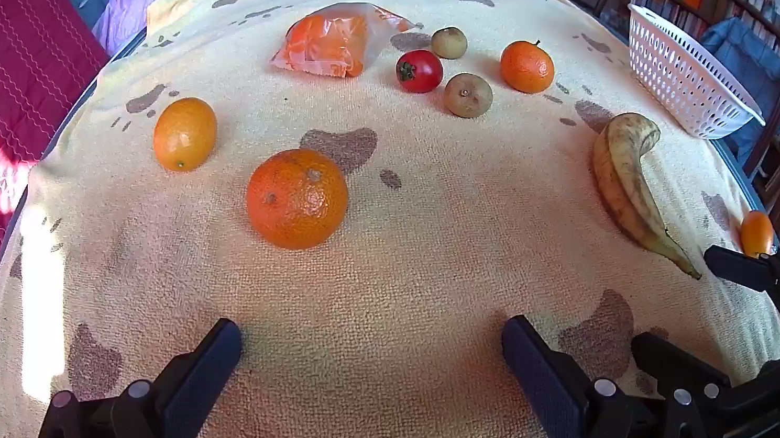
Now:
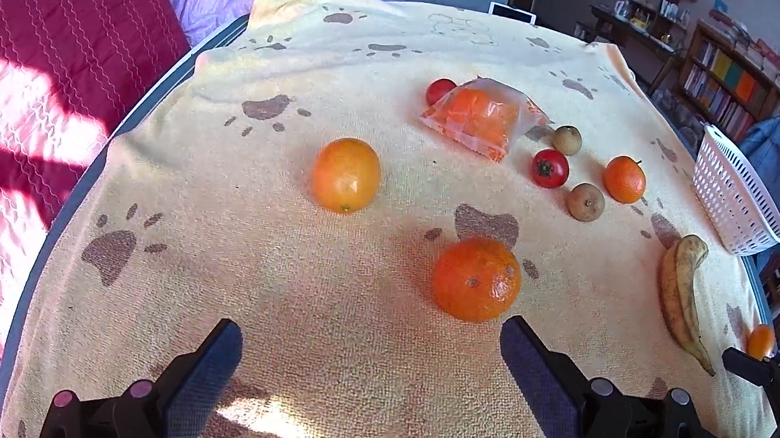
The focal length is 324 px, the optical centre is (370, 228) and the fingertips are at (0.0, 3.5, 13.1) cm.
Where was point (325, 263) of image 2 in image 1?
[167, 221]
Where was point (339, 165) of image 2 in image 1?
[171, 126]
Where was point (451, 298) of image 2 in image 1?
[255, 222]
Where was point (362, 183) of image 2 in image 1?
[194, 137]
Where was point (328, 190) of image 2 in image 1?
[164, 152]
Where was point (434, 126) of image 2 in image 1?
[284, 65]
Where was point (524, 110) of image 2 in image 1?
[374, 20]
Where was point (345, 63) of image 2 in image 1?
[217, 37]
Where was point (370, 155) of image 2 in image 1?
[203, 108]
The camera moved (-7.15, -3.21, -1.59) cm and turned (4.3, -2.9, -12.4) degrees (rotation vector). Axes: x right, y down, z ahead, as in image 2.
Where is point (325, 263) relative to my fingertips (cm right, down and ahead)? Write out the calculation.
Match in image 1: (167, 221)
Lens distortion: too large to triangulate
Depth ≈ 16.4 cm
Right of the camera = (x - centre x) · depth / focal length = (325 - 370) · 16.4 / 324 = -2.3 cm
Down from the camera = (y - centre y) · depth / focal length = (263 - 228) · 16.4 / 324 = 1.8 cm
From the fingertips = (right, down, depth) - fingertips = (-2.3, 1.8, 16.4) - (0.0, 3.5, 13.1) = (-2.3, -1.7, 3.3) cm
Between the fingers? no
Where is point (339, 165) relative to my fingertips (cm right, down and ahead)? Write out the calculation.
Match in image 1: (171, 126)
Lens distortion: too large to triangulate
Depth ≈ 16.5 cm
Right of the camera = (x - centre x) · depth / focal length = (339 - 370) · 16.5 / 324 = -1.6 cm
Down from the camera = (y - centre y) · depth / focal length = (165 - 228) · 16.5 / 324 = -3.2 cm
From the fingertips = (right, down, depth) - fingertips = (-1.6, -3.2, 16.5) - (0.0, 3.5, 13.1) = (-1.6, -6.7, 3.4) cm
Between the fingers? no
